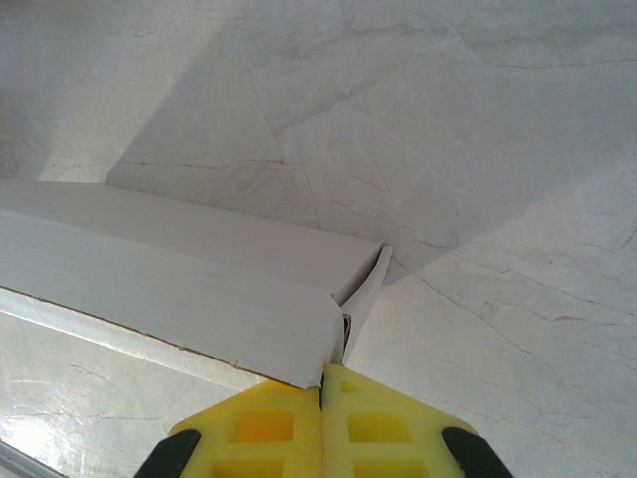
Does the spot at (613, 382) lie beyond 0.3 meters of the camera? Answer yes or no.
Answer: No
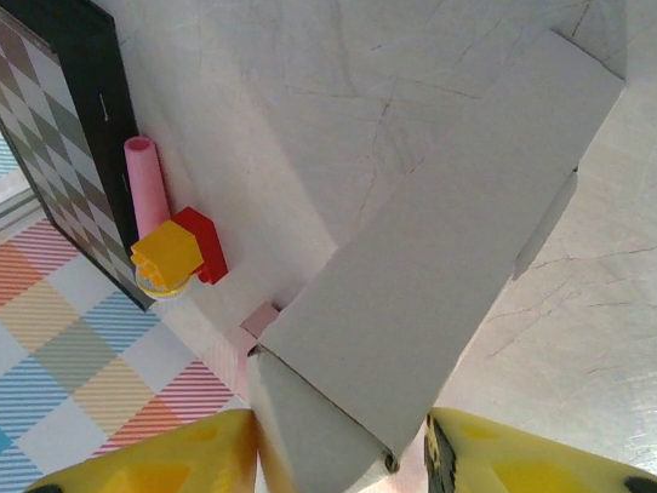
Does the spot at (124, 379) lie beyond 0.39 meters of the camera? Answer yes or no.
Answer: Yes
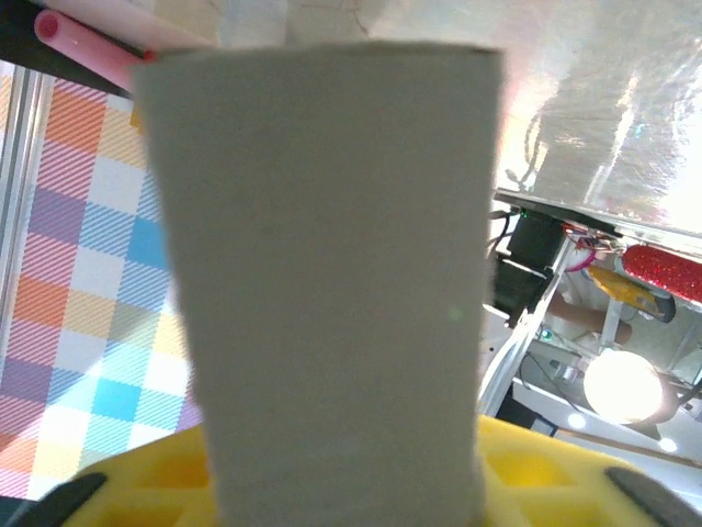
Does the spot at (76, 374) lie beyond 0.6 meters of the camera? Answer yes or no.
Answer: Yes
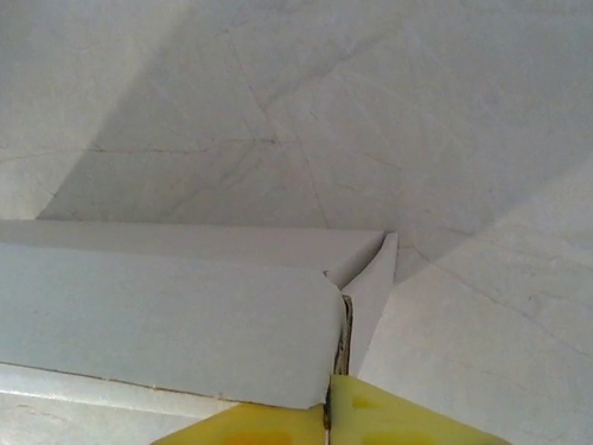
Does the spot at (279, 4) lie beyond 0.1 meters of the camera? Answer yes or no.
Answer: Yes
